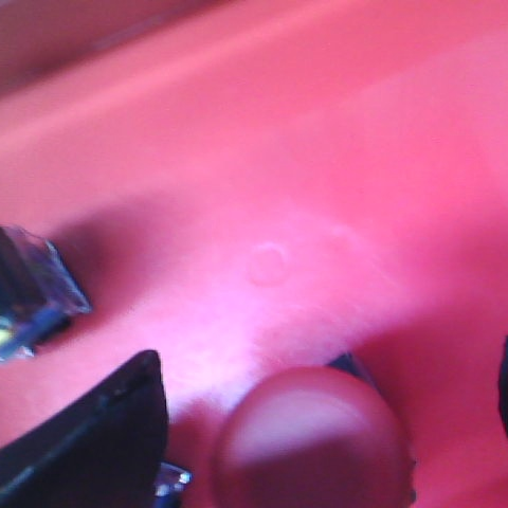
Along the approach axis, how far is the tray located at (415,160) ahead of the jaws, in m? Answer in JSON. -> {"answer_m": 0.081}
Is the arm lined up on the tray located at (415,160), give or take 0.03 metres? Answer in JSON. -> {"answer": false}
